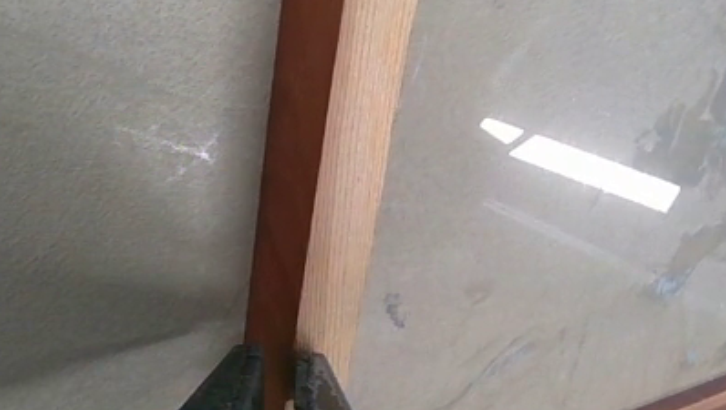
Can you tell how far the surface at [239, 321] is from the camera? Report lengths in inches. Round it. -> Approx. 6 in
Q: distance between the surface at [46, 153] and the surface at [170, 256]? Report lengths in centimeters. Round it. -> Approx. 3 cm
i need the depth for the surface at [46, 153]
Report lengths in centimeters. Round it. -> Approx. 12 cm
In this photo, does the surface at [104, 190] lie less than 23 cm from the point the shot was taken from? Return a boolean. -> True
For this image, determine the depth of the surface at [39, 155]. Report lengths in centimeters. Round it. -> Approx. 12 cm
